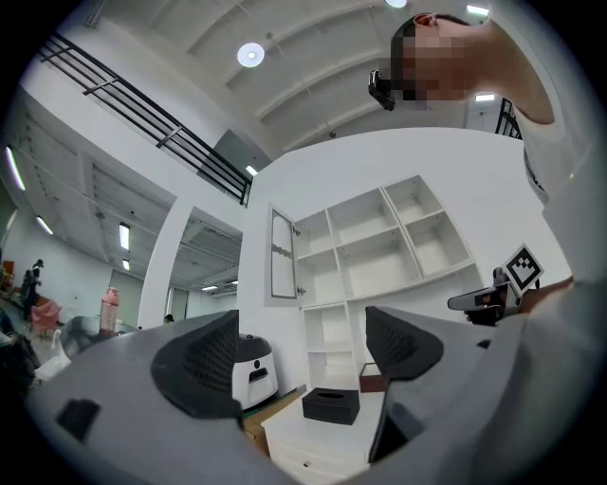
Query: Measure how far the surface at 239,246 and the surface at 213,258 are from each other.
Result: Looks like 86.2 centimeters.
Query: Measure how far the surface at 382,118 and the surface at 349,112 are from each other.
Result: Looks like 108.1 centimeters.
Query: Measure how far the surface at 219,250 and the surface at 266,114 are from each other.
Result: Looks like 421.7 centimeters.
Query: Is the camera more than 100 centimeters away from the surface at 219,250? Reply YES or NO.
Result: YES
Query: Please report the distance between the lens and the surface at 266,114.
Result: The camera is 346.4 centimeters from the surface at 266,114.
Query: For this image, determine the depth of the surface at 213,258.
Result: Depth: 300.6 centimeters.
